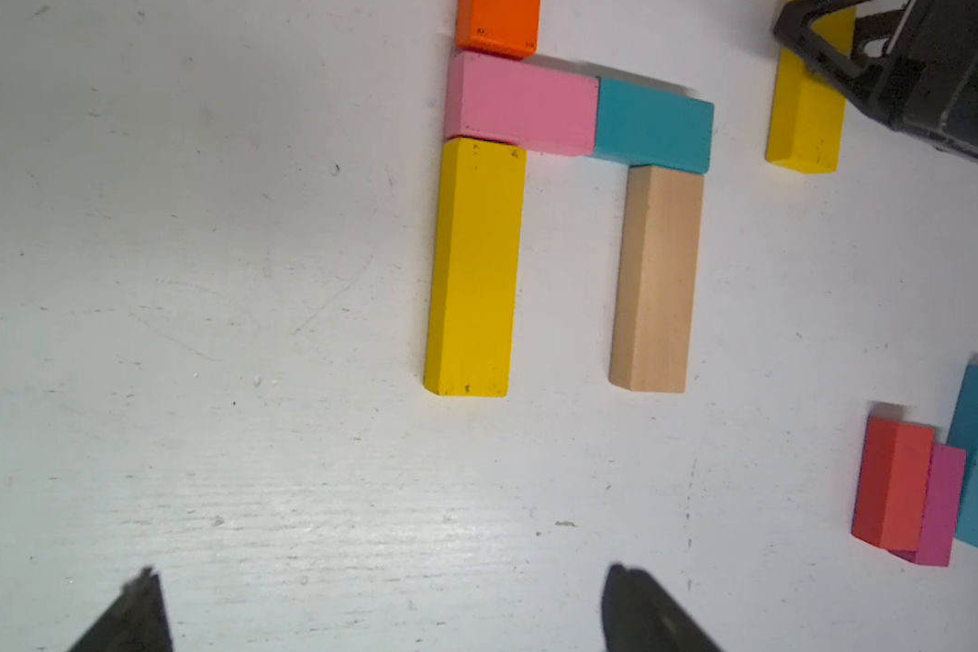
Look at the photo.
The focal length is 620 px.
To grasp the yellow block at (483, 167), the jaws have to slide right.
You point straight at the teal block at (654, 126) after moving 10.4 cm to the right and 1.8 cm up.
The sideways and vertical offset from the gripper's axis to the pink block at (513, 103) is 4.3 cm to the right and 3.1 cm up.
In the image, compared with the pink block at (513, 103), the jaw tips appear lower.
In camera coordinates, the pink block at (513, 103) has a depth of 22.9 cm.
